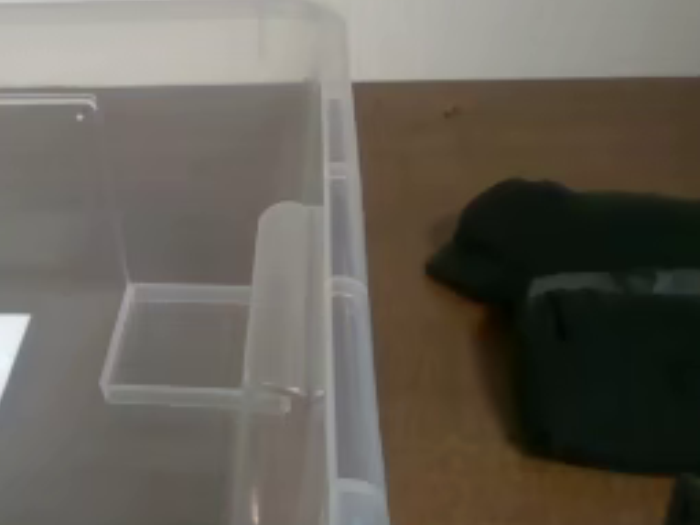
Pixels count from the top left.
Q: I'd like to know the distance between the point at (x=391, y=325) and the point at (x=446, y=515). In centimetres, please. Number only.
A: 10.2
Q: Between the point at (x=111, y=158) and the point at (x=446, y=515), which is further from where the shot was taken?
A: point at (x=111, y=158)
Q: Seen from the camera, which is farther off, the point at (x=391, y=325) or the point at (x=135, y=6)?
A: point at (x=391, y=325)
Q: Give me the range from the camera to the point at (x=64, y=207). In centimetres, please. Number only.
A: 38.0
Q: How far back from the lens is the point at (x=174, y=155), in centimetres? Number only.
A: 37.1
Q: How far back from the lens is the point at (x=237, y=9), in centimetres? Number only.
A: 34.1
